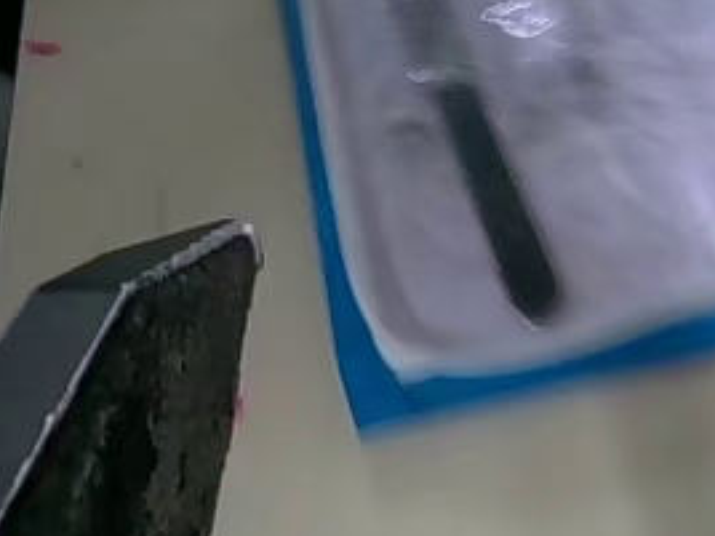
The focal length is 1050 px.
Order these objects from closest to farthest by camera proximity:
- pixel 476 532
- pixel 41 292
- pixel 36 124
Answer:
pixel 41 292 < pixel 476 532 < pixel 36 124

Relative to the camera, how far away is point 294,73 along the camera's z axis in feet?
0.778

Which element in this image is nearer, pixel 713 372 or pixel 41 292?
pixel 41 292

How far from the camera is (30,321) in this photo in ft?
0.240

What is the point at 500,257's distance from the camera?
20.6 cm

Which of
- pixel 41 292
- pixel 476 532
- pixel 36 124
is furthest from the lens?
pixel 36 124

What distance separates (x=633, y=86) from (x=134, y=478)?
17.5cm

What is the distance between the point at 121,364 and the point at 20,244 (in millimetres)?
162

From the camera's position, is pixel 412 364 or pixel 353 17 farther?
pixel 353 17

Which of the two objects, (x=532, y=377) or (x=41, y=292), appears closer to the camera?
(x=41, y=292)

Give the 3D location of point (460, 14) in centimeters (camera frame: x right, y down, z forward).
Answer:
(2.4, -5.9, 23.9)

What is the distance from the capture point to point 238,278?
0.327 ft

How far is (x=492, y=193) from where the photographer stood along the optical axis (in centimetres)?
21.3

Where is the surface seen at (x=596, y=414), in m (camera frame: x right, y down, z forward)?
(0.043, 0.027, 0.189)

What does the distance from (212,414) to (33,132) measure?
0.538 ft

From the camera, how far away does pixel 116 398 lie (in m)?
0.071

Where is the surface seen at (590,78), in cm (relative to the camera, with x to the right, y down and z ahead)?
(5.1, -4.2, 22.4)

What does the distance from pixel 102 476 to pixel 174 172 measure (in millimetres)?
164

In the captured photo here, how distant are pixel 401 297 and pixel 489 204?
0.027m

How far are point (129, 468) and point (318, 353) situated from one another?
13.0 centimetres

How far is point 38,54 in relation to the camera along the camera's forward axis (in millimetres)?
251

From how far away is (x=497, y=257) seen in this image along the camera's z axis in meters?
0.206

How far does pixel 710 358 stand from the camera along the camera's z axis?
0.190 m
